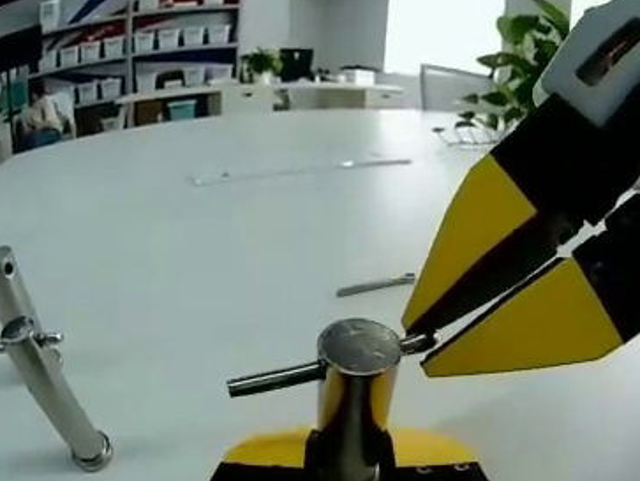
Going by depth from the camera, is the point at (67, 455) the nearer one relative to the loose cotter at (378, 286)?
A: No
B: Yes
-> B
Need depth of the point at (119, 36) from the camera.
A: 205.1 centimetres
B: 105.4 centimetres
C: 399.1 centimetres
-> C
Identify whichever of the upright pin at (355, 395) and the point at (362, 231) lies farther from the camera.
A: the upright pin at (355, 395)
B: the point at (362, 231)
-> B
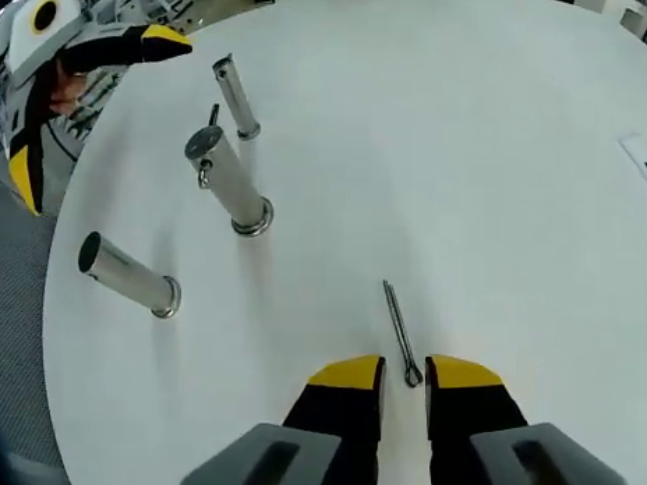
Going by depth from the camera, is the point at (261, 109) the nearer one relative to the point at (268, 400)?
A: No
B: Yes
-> A
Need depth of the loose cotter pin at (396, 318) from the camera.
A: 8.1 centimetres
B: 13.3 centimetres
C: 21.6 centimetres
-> B
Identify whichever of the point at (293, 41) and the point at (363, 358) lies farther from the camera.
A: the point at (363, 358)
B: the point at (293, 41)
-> B
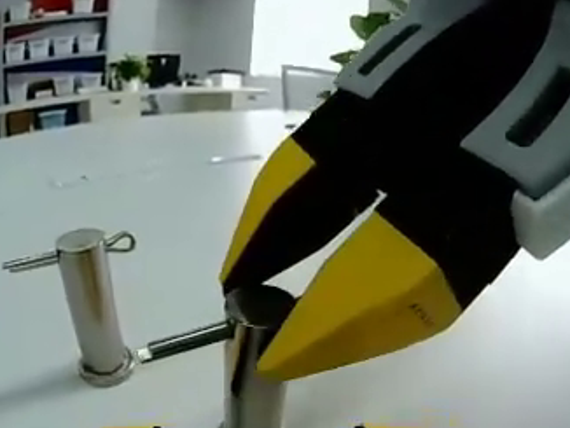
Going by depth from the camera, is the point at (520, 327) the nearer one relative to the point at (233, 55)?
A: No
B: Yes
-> B
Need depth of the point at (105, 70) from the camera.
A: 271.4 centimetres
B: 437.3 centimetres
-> B
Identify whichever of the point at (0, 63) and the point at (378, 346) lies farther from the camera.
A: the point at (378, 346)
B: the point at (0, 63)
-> B
